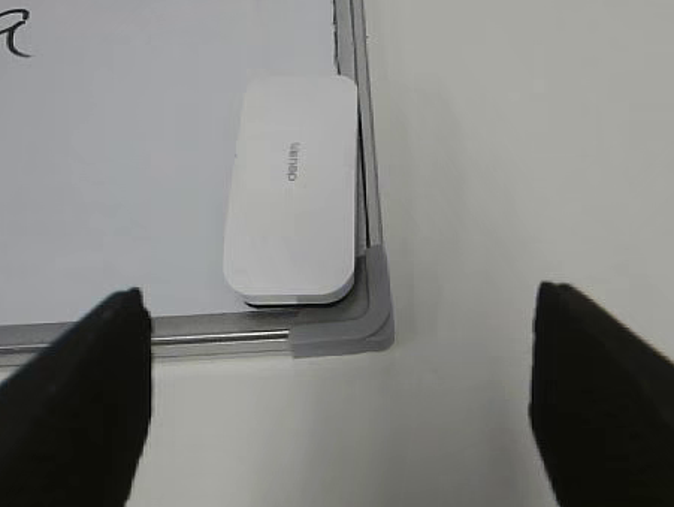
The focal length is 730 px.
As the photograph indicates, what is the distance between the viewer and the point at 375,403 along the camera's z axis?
13.00 inches

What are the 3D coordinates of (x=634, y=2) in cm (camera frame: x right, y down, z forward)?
(18.5, -15.6, 44.5)

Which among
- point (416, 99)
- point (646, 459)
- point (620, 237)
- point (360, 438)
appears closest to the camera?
point (646, 459)

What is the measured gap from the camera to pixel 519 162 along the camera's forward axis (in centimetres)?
39.0

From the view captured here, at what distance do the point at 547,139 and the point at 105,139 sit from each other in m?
0.245

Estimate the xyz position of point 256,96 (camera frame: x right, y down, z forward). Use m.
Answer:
(-0.043, -0.083, 0.382)

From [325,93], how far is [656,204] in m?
0.179

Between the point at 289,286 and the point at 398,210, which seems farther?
the point at 398,210

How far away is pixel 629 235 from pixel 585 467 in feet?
0.938

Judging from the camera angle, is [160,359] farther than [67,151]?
No

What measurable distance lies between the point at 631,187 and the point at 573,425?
0.302 metres

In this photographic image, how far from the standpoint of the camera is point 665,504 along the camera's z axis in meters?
0.081

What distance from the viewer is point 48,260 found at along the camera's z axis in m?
0.370

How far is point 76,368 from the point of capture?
0.093 metres

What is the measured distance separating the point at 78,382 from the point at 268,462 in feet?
0.786

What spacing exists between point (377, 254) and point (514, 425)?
9.7 cm

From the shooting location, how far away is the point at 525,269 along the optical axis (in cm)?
35.8

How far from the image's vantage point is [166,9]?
1.501 feet

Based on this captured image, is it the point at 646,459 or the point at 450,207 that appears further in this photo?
the point at 450,207

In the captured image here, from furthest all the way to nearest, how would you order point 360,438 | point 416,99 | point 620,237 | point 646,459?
point 416,99, point 620,237, point 360,438, point 646,459

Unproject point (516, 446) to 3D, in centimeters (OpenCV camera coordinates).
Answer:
(7.5, 8.0, 31.7)

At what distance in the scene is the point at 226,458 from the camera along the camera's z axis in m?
0.322

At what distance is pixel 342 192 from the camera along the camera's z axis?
347 millimetres
